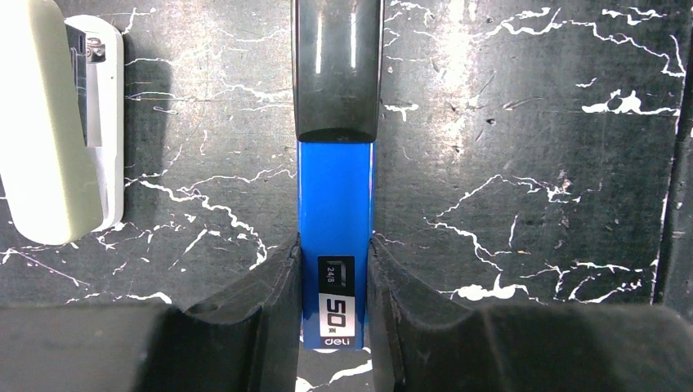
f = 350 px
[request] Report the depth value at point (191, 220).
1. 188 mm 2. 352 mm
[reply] 1. 188 mm
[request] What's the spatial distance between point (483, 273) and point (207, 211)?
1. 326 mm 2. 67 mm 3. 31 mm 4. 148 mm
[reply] 4. 148 mm
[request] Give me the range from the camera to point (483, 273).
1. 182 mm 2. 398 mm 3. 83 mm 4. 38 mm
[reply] 1. 182 mm
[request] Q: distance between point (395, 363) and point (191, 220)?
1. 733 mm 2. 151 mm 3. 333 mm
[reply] 2. 151 mm
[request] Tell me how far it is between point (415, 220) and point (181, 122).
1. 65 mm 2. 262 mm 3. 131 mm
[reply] 3. 131 mm
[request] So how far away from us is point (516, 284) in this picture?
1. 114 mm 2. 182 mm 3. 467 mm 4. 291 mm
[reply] 2. 182 mm
